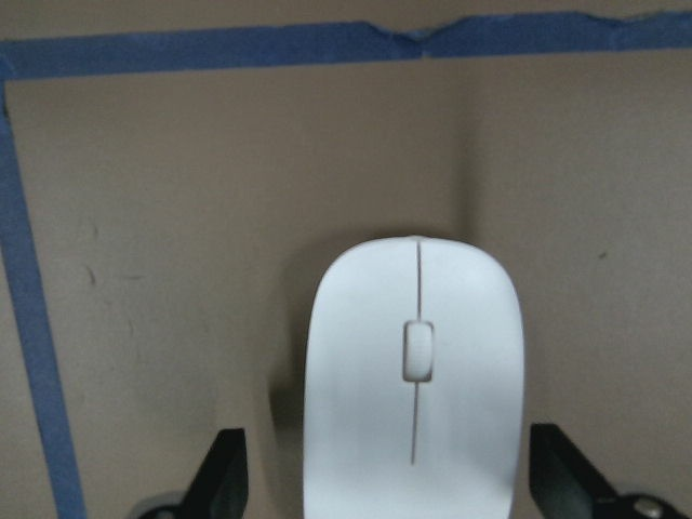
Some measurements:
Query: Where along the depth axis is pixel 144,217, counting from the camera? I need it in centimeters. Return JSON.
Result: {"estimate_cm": 14.2}
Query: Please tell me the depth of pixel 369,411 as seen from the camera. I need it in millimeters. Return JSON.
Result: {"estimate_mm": 131}
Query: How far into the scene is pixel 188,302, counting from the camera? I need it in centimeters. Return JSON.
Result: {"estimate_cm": 14.8}
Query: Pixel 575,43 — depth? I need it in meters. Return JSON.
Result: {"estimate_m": 0.130}
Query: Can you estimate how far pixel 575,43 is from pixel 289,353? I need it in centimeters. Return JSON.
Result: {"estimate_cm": 11.6}
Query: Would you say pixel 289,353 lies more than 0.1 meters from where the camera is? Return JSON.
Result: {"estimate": true}
